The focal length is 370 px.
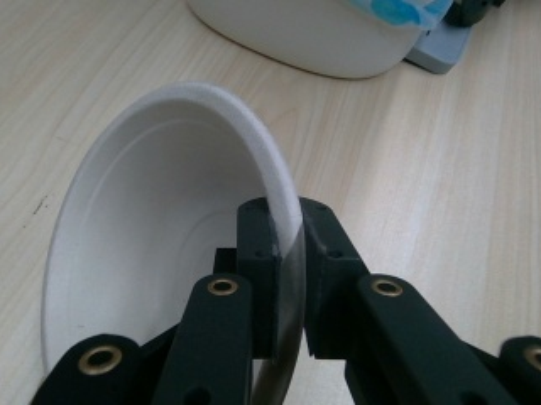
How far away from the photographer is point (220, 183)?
0.179m

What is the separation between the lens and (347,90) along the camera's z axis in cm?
25.3

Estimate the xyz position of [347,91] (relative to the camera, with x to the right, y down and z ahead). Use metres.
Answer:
(0.052, -0.075, 0.252)

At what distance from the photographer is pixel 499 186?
0.750 ft

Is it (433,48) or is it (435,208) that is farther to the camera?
(433,48)

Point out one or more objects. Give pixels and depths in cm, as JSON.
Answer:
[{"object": "bowl", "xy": [169, 253], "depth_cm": 18.9}]

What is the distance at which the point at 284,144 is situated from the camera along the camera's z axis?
0.228 m

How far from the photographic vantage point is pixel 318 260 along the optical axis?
0.080 meters

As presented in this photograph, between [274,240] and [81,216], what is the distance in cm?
12.9

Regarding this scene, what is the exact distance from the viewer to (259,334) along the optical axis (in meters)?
0.079

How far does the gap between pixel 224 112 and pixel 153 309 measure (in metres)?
0.114

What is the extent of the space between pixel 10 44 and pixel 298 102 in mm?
206

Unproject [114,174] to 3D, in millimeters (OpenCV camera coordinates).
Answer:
(-79, -14, 180)

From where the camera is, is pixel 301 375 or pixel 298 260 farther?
pixel 301 375

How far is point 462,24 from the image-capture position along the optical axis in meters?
0.270

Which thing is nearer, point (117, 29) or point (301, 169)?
point (301, 169)

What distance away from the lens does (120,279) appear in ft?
0.596

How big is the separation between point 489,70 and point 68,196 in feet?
0.957
